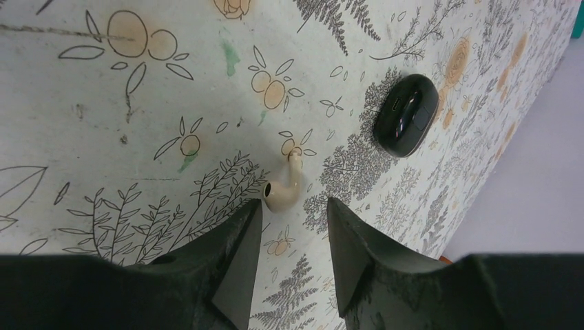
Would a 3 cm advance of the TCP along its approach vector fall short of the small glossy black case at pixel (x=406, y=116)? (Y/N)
Y
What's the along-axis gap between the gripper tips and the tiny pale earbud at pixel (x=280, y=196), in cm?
Roughly 0.6 cm ahead of the tips.
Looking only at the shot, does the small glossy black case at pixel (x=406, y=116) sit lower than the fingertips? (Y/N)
N.
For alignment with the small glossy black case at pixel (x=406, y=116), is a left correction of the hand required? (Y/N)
N
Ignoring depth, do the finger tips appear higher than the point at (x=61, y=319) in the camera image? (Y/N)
Y.
